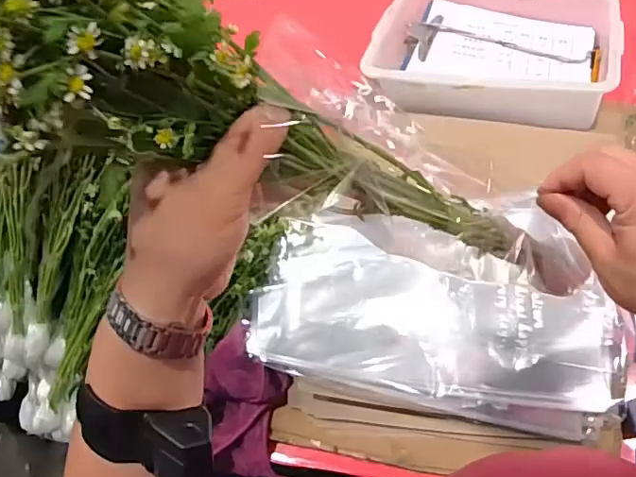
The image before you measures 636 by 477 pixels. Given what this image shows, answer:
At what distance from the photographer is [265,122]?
274 millimetres

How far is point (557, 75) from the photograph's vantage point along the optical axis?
88.6 cm

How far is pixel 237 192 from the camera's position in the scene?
10.79 inches

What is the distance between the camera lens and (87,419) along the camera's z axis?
31.0 cm

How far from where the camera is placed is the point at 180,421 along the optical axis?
0.937 ft

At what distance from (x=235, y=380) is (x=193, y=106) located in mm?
626

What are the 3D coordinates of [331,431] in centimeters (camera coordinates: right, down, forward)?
(0.7, 27.1, 79.8)

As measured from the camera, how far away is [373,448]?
772mm

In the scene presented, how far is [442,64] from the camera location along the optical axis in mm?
918

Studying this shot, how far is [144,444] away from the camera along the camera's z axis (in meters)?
0.31

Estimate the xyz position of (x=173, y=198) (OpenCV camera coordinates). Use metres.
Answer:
(-0.070, -0.018, 0.273)

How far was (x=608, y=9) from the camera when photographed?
33.06 inches

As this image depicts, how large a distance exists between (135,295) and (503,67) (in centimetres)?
79.0

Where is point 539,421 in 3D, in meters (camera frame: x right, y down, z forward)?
(0.258, 0.231, 0.654)
